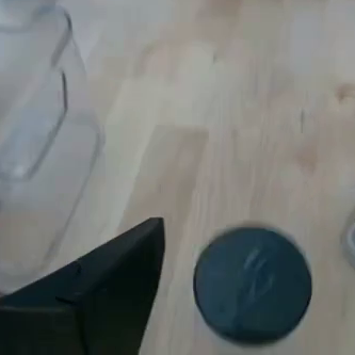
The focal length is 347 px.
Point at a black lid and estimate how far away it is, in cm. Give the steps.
Pixel: (253, 284)
Opposite edges: (193, 285), (311, 285)
Apparent size = 311 - 193 = 118 px
Real size ≈ 4.4 cm
Depth = focal length * real size / apparent size = 347 * 4.4 / 118 = 12.9 cm
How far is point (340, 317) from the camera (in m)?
0.223
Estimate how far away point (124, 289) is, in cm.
7.7
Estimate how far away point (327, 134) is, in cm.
30.0
